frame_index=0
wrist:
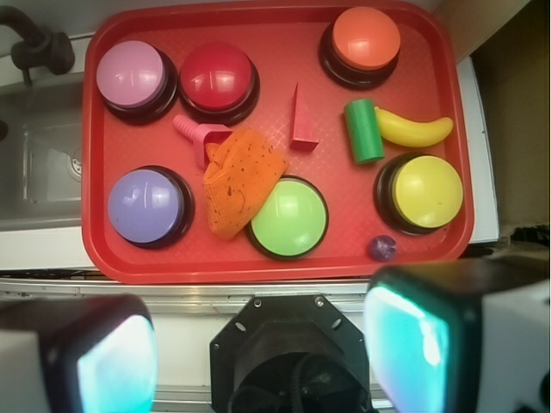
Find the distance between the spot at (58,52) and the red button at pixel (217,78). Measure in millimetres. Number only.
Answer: 198
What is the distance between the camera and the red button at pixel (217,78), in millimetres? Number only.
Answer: 270
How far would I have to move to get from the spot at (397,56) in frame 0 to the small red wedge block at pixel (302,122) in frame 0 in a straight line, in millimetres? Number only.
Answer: 131
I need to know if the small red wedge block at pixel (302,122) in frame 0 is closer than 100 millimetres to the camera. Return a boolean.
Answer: false
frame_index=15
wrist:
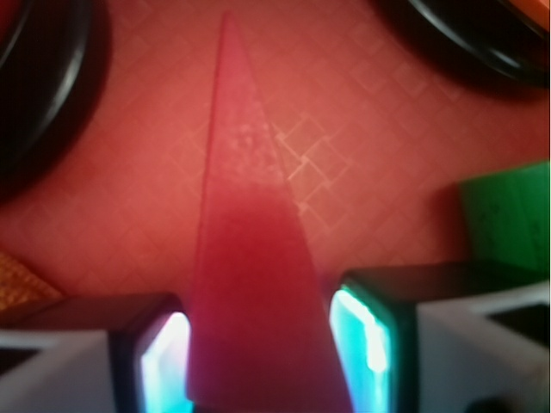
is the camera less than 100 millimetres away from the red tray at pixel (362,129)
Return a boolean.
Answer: true
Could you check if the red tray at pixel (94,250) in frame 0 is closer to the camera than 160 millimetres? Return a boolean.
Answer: false
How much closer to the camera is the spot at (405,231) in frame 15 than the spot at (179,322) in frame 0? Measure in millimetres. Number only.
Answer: 221
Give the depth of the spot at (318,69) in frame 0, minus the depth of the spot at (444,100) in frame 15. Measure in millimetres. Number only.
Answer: 235
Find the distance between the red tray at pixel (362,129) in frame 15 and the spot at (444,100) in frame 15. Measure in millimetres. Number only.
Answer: 26
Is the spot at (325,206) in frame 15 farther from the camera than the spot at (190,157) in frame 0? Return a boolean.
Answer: false
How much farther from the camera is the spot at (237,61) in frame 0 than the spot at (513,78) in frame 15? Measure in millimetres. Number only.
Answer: 207
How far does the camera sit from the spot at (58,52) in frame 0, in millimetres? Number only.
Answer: 298
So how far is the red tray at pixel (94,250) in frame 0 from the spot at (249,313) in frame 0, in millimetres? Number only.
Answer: 173
